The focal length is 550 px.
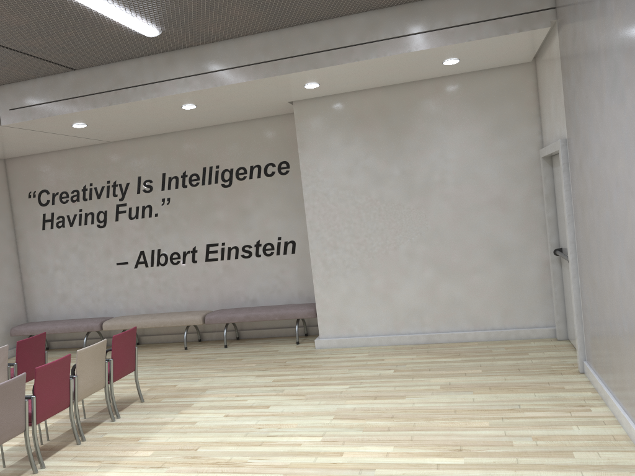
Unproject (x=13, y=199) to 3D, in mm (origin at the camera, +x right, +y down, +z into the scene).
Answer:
(-5518, -701, 9976)

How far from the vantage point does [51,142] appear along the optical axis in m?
8.71

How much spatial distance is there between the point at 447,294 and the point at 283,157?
10.8ft

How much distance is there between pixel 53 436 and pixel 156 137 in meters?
5.16

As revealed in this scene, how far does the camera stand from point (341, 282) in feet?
25.3

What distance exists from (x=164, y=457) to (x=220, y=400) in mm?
1352

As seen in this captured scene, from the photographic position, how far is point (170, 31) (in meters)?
5.76

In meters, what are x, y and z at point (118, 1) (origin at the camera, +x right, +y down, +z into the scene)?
(-1.76, -2.10, 4.87)

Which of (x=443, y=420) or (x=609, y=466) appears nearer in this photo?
(x=609, y=466)

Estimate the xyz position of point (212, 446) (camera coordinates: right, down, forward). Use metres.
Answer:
(-0.93, 1.84, 4.86)

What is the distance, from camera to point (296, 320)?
29.0 ft

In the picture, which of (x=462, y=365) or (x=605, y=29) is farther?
(x=462, y=365)

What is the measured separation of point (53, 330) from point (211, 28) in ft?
20.1

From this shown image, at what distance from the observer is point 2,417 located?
14.4 feet

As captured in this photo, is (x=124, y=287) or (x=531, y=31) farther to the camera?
(x=124, y=287)

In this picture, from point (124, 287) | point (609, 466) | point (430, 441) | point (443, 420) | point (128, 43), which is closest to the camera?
point (609, 466)

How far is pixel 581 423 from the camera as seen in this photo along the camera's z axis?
4489 mm

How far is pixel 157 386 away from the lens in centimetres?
688

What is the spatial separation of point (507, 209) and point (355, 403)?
3.30m

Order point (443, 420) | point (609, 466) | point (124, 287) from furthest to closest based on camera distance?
point (124, 287), point (443, 420), point (609, 466)

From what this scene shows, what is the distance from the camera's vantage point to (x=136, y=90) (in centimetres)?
657

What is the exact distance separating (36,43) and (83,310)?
17.8 ft

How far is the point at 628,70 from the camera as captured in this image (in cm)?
344
